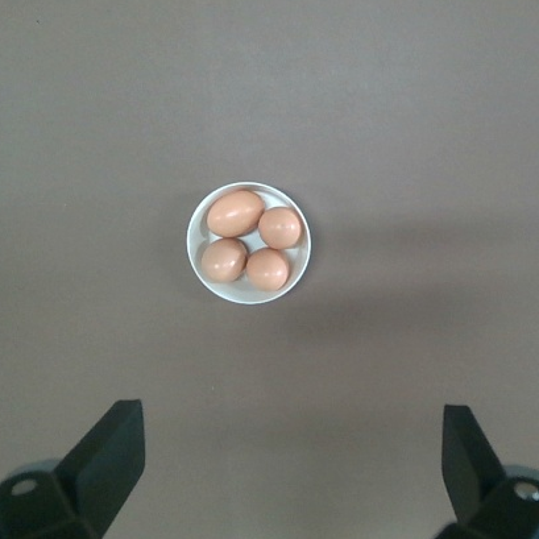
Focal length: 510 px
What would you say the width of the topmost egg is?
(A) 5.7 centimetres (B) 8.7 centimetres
(A)
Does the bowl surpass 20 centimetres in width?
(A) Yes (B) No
(B)
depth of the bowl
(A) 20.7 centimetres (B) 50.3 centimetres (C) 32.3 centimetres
(B)
